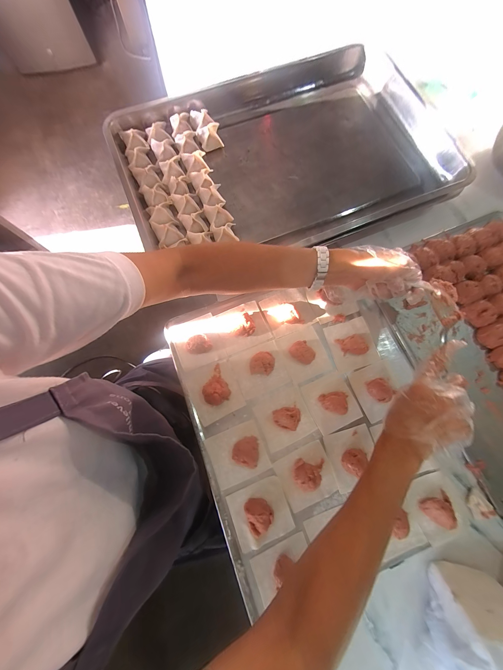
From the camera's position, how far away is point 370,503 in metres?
0.251

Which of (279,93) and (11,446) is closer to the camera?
(11,446)

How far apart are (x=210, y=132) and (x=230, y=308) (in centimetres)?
34.5

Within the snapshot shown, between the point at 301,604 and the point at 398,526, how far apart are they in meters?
0.196

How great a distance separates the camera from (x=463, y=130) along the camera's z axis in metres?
0.538

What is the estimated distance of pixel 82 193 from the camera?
48.96 inches

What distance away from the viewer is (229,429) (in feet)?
1.202

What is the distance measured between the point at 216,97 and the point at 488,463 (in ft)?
2.662

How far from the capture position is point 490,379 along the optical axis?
392mm

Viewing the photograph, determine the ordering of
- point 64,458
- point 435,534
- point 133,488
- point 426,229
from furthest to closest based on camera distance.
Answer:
point 426,229 > point 435,534 > point 133,488 > point 64,458

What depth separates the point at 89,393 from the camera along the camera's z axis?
23.8 cm

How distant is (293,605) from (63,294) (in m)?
0.333

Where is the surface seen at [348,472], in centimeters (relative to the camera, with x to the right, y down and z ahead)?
(14.4, 20.4, 34.3)

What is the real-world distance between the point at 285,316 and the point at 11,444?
34.6cm

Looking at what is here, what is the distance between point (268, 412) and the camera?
1.228 ft

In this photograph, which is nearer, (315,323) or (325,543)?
(325,543)

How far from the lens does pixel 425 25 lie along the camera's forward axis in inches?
29.66

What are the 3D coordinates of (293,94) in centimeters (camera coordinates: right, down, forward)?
(9.0, -52.0, 49.9)

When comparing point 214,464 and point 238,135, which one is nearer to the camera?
point 214,464

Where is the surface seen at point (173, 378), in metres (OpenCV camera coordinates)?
(-0.165, 0.093, 0.491)

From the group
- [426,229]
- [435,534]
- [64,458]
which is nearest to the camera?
[64,458]

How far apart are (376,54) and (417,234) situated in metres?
0.981

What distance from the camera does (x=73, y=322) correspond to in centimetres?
18.7
